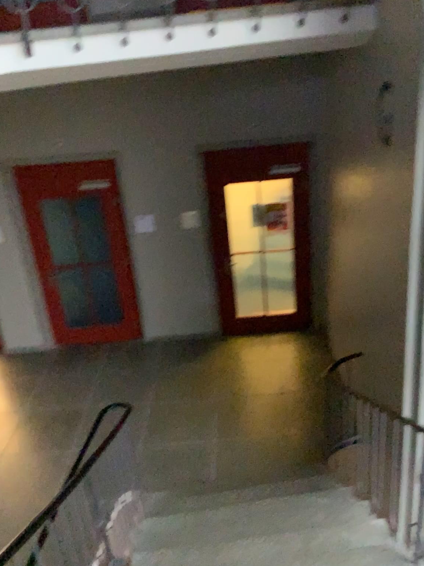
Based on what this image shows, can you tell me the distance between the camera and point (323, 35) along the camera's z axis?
3867 mm

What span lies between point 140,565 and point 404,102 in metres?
3.13

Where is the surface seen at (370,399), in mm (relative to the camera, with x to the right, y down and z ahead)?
(1155, 846, 4262)

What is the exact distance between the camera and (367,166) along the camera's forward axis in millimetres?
4459

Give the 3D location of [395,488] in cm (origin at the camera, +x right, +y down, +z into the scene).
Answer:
(121, 135, 387)

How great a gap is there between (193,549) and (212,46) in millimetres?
3204

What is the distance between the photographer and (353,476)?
4.45 m

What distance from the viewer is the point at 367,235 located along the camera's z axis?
4.77 metres

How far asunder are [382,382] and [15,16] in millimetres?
3429

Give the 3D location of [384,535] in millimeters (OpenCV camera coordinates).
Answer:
(1041, 1520, 3546)

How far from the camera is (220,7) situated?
359 centimetres

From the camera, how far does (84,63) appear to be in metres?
3.51

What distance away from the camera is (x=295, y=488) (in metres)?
4.64

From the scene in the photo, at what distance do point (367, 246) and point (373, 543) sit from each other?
230 centimetres

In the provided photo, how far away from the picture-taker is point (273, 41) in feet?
12.7

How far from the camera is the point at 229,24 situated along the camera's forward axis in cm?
379
